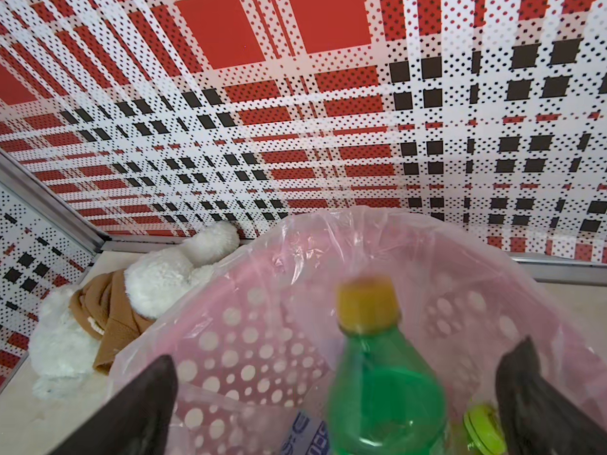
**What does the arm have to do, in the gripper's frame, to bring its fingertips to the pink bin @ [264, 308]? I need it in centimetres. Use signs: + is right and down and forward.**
(-5.0, 9.1, 11.6)

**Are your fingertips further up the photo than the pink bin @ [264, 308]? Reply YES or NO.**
NO

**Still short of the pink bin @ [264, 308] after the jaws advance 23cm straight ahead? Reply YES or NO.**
NO

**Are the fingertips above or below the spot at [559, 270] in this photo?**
below

